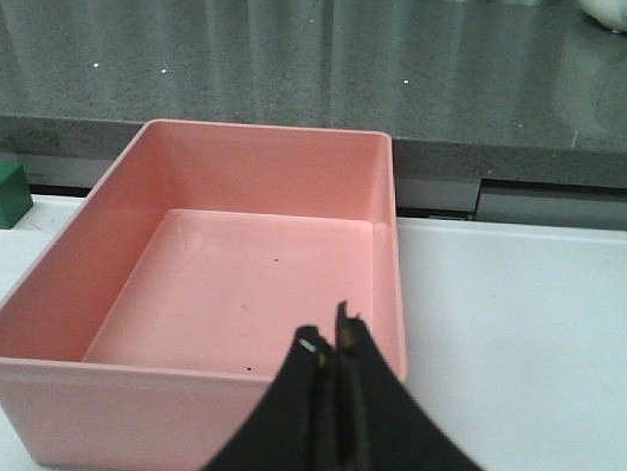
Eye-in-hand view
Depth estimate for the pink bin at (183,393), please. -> 32.0 centimetres
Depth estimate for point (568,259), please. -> 56.7 centimetres
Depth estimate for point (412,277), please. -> 54.0 centimetres
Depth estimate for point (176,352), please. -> 45.4 centimetres
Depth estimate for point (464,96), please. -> 67.5 centimetres
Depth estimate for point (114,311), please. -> 48.9 centimetres
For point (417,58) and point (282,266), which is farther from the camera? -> point (417,58)
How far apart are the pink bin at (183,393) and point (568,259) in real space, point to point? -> 40.7 centimetres
